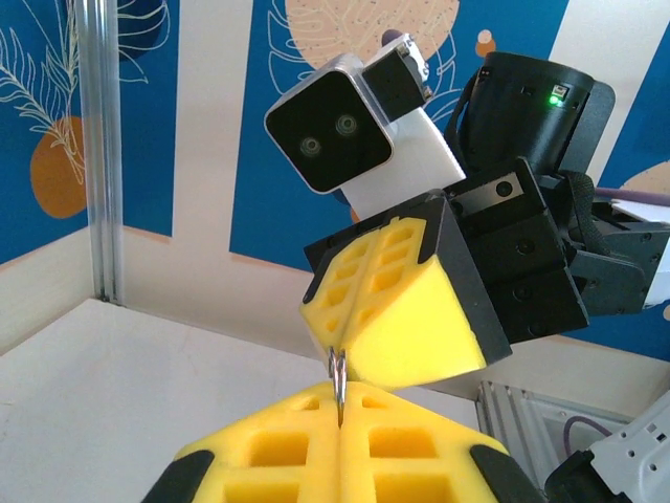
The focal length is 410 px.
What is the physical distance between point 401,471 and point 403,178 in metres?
0.133

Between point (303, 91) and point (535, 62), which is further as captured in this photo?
point (535, 62)

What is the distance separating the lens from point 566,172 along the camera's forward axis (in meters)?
0.220

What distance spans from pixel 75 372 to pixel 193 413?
186 mm

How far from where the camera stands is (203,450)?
0.064m

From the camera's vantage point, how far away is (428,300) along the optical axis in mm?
110

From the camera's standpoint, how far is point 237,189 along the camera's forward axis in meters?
0.692

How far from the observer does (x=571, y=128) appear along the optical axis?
8.20 inches

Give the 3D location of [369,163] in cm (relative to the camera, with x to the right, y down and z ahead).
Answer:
(1.4, -3.6, 16.9)

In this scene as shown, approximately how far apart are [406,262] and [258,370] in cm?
58.6

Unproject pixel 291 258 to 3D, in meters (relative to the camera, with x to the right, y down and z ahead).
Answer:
(-0.077, 0.013, 0.720)

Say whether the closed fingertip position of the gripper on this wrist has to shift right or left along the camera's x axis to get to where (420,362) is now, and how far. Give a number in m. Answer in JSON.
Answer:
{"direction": "right", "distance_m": 0.021}

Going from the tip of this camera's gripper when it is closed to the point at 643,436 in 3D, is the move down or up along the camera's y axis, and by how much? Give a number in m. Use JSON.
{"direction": "down", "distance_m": 0.134}

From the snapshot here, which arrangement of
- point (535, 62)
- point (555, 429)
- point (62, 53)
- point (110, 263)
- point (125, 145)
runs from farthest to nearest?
point (110, 263) → point (125, 145) → point (555, 429) → point (62, 53) → point (535, 62)

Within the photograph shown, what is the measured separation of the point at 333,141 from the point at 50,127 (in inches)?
24.22

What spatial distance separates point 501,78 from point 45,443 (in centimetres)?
59.4

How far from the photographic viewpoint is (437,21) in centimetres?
55.4

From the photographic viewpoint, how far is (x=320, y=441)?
0.218 feet

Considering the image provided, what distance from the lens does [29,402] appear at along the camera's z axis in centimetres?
52.4

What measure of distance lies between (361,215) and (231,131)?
1.752ft

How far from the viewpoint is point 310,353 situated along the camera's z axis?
78.0cm

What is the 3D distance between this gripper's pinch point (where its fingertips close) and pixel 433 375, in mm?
30

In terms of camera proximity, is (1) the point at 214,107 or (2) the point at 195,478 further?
(1) the point at 214,107

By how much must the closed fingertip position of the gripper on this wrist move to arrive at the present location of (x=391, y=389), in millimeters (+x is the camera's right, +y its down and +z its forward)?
(13, 1, 12)

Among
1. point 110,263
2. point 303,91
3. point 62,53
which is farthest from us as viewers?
point 110,263

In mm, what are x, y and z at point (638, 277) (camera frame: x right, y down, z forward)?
(166, 14, 223)
